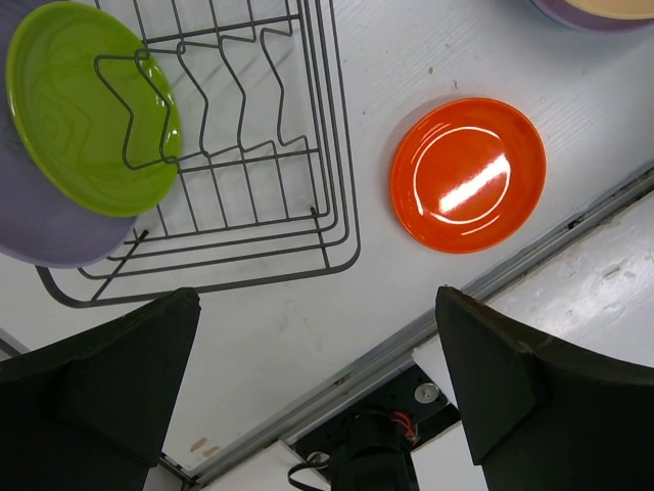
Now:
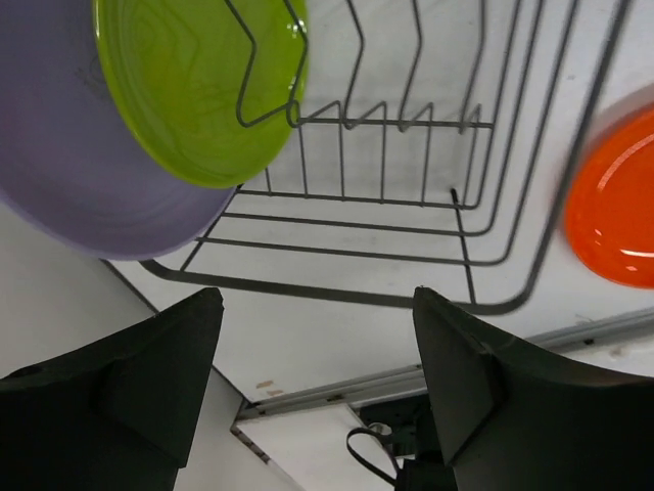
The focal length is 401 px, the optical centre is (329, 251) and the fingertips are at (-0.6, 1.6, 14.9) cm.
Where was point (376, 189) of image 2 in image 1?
[252, 217]
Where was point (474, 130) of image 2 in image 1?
[307, 156]
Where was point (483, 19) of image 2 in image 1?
[277, 74]
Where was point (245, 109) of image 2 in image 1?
[131, 158]
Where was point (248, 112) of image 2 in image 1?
[134, 160]
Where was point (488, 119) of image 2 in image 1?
[315, 145]
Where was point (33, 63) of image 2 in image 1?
out of view
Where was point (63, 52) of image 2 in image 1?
out of view
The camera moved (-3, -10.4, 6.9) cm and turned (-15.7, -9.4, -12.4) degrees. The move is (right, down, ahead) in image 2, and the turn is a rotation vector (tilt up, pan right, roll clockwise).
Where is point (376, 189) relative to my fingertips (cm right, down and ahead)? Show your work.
In image 1: (252, 217)
Lens distortion: small
With the camera's turn undone = (252, 217) rotated by (15.7, 9.4, 12.4) degrees = (338, 93)
Shift in y = 93 - 189 = -96 px
Pixels from centre = 93 - 251 = -158 px
Depth = (focal length * move down - pixels from centre * move ahead) / shift = (401 * (-10.4) - (-158) * 6.9) / (-96) = (-4170.4 - (-1090.2)) / (-96) = -3080.2 / (-96) = 32.1 cm
Right of the camera = (x - centre x) * depth / focal length = (376 - 329) * 32.1 / 401 = 3.8 cm
Down from the camera = (y - centre y) * depth / focal length = (189 - 251) * 32.1 / 401 = -5.0 cm
Offset = (right, down, depth) - fingertips = (3.8, -5.0, 32.1) - (-0.6, 1.6, 14.9) = (4.4, -6.6, 17.2) cm
Between the fingers? no
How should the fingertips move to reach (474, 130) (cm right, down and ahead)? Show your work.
In image 1: (307, 156)
Lens distortion: small
With the camera's turn undone = (307, 156) rotated by (15.7, 9.4, 12.4) degrees = (411, 32)
Shift in y = 32 - 130 = -98 px
Pixels from centre = 32 - 251 = -219 px
Depth = (focal length * move down - pixels from centre * move ahead) / shift = (401 * (-10.4) - (-219) * 6.9) / (-98) = (-4170.4 - (-1511.1)) / (-98) = -2659.3 / (-98) = 27.1 cm
Right of the camera = (x - centre x) * depth / focal length = (474 - 329) * 27.1 / 401 = 9.8 cm
Down from the camera = (y - centre y) * depth / focal length = (130 - 251) * 27.1 / 401 = -8.2 cm
Offset = (right, down, depth) - fingertips = (9.8, -8.2, 27.1) - (-0.6, 1.6, 14.9) = (10.4, -9.8, 12.2) cm
Between the fingers? no
